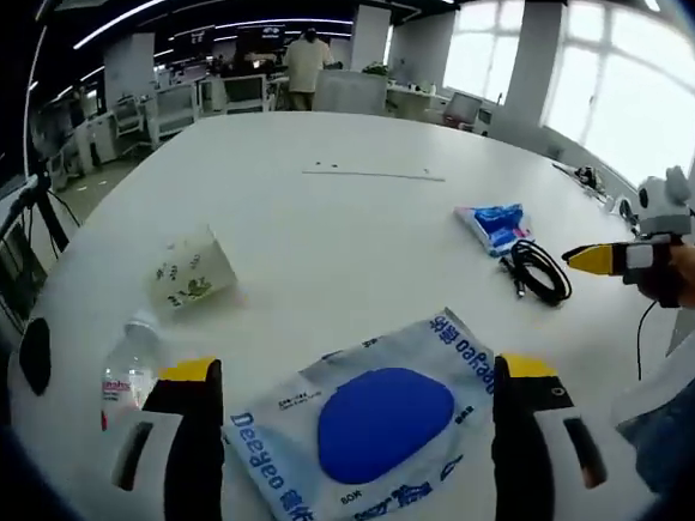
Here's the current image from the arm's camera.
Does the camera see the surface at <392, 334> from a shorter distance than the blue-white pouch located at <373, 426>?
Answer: No.
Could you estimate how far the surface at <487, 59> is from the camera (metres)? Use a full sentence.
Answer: In this image, the depth of the surface at <487, 59> is roughly 2.295 m.
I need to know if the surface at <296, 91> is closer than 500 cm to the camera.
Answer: Yes.
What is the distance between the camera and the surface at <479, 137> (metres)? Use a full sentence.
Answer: Seen from the camera, the surface at <479, 137> lies at a depth of 0.933 m.
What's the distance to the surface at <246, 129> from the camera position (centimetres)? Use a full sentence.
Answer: The estimated depth of the surface at <246, 129> from the camera is 63.2 cm.
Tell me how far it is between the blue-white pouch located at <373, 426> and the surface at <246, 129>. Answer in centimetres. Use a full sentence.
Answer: The distance of the blue-white pouch located at <373, 426> from the surface at <246, 129> is about 76.3 cm.
